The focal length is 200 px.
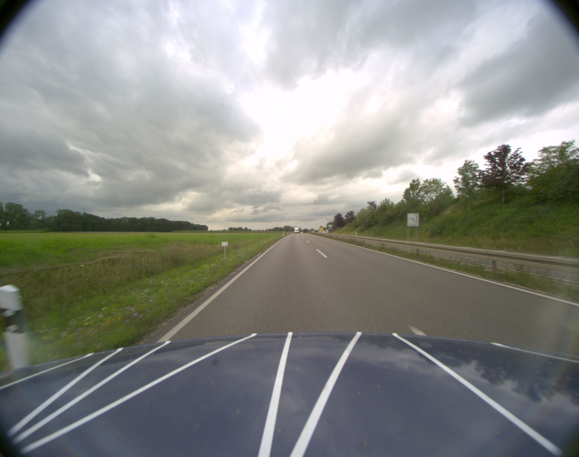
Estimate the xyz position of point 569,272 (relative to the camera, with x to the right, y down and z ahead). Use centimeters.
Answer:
(626, 95, 458)

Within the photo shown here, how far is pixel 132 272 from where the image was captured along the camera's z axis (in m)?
7.78

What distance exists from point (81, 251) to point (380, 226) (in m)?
56.4

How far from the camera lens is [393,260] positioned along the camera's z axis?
10.1 m

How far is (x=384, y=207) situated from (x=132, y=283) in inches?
2177

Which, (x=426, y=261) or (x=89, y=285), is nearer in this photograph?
(x=89, y=285)

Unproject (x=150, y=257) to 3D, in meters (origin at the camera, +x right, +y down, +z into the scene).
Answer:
(-6.43, 1.25, 9.35)

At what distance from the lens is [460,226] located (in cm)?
2644

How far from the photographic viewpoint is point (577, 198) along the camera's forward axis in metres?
17.7

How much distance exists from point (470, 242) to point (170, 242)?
95.4 ft

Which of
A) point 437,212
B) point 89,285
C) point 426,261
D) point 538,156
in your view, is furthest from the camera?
point 437,212

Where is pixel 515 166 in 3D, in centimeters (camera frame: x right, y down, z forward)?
(2650, -759, 2393)

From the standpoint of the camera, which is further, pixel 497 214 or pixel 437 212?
pixel 437 212

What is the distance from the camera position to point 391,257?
11241 millimetres

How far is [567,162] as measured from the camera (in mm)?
19368

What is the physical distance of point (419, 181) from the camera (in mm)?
40208

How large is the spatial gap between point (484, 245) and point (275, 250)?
21.6m

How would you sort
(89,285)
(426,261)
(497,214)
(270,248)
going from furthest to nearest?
(497,214) > (270,248) > (426,261) > (89,285)

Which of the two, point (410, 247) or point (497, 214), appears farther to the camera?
point (497, 214)

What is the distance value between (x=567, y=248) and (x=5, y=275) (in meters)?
28.6

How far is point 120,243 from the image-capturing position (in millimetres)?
9783

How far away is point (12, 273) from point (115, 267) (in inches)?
91.4

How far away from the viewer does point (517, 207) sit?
22767 mm
